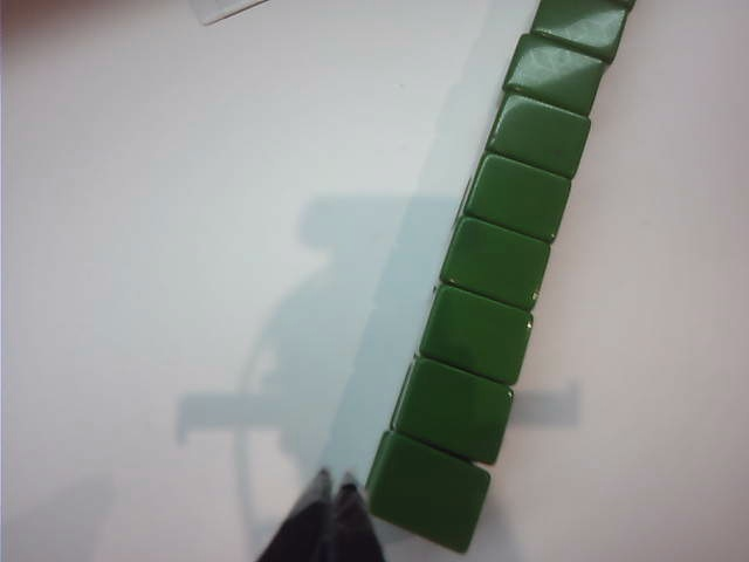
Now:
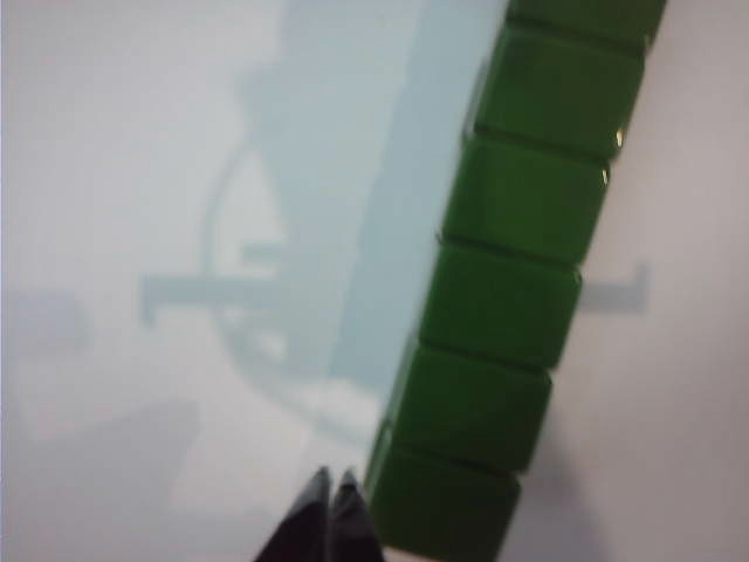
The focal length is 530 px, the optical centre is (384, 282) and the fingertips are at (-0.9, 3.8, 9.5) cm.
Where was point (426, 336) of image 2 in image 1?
[424, 349]
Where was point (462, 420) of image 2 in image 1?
[448, 418]
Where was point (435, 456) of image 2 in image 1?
[427, 444]
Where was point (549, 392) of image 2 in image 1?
[510, 404]
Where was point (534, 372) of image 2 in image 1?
[501, 383]
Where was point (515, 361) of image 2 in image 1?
[487, 375]
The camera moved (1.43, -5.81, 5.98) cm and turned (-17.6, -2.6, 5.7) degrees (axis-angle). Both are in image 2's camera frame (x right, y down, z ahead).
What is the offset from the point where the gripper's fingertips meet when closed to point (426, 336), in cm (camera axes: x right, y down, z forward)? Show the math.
In image 1: (424, 349)
Lens distortion: small
With the camera's turn undone = (424, 349) rotated by (17.6, 2.6, -5.7) degrees = (447, 179)
Parallax in y = 179 − 336 = -157 px
Pixels from centre = 179 − 282 = -103 px
Depth = (focal length × move down − pixels from centre × move ahead) ÷ parallax = (530 × (-5.81) − (-103) × 5.98) ÷ (-157) = (-3079.3 − (-615.94)) ÷ (-157) = -2463.36 ÷ (-157) = 15.7 cm
Right of the camera = (x − centre x) × depth ÷ focal length = (426 − 384) × 15.7 ÷ 530 = 1.2 cm
Down from the camera = (y − centre y) × depth ÷ focal length = (336 − 282) × 15.7 ÷ 530 = 1.6 cm
From the fingertips = (right, down, depth) − fingertips = (1.2, 1.6, 15.7) − (-0.9, 3.8, 9.5) = (2.1, -2.2, 6.2) cm
Is that point where the fingertips would close? no
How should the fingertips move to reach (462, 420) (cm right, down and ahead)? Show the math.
In image 1: (448, 418)
Lens distortion: small
With the camera's turn undone = (448, 418) rotated by (17.6, 2.6, -5.7) degrees = (475, 245)
Parallax in y = 245 − 420 = -175 px
Pixels from centre = 245 − 282 = -37 px
Depth = (focal length × move down − pixels from centre × move ahead) ÷ parallax = (530 × (-5.81) − (-37) × 5.98) ÷ (-175) = (-3079.3 − (-221.26)) ÷ (-175) = -2858.04 ÷ (-175) = 16.3 cm
Right of the camera = (x − centre x) × depth ÷ focal length = (462 − 384) × 16.3 ÷ 530 = 2.4 cm
Down from the camera = (y − centre y) × depth ÷ focal length = (420 − 282) × 16.3 ÷ 530 = 4.2 cm
From the fingertips = (right, down, depth) − fingertips = (2.4, 4.2, 16.3) − (-0.9, 3.8, 9.5) = (3.3, 0.4, 6.8) cm
Is that point where the fingertips would close? no
